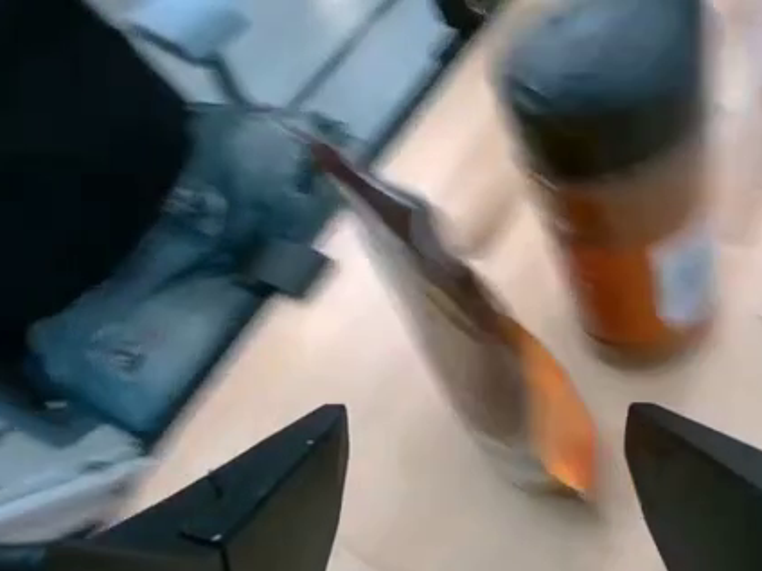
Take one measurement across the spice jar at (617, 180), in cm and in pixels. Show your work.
Actual span ≈ 3.8 cm
Edge pixels: (535, 184), (703, 177)
Span in pixels = √((703 - 535)² + (184 - 177)²) = 168 px
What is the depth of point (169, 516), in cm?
6.4
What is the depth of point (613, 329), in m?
0.17
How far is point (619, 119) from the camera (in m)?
0.12
